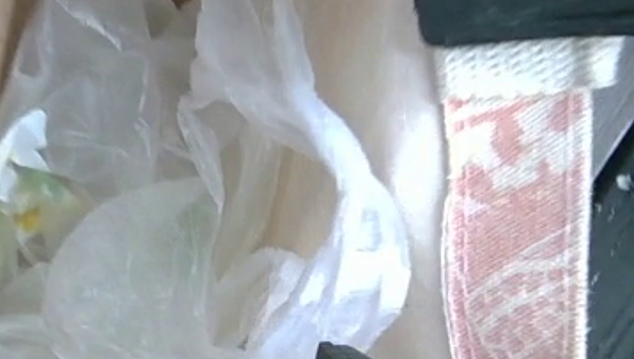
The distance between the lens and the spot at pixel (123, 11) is 0.294 m.
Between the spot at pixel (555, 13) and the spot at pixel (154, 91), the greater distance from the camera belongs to the spot at pixel (154, 91).
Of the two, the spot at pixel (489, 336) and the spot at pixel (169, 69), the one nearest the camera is the spot at pixel (489, 336).
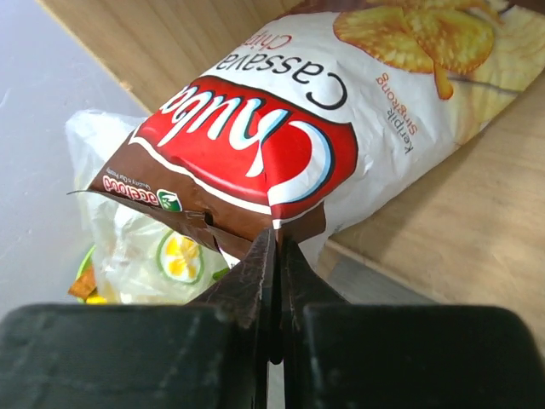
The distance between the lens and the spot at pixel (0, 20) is 0.427 m.
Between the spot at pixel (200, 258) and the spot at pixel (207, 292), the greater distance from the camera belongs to the spot at pixel (200, 258).
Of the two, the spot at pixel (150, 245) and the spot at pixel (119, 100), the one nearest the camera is the spot at pixel (150, 245).
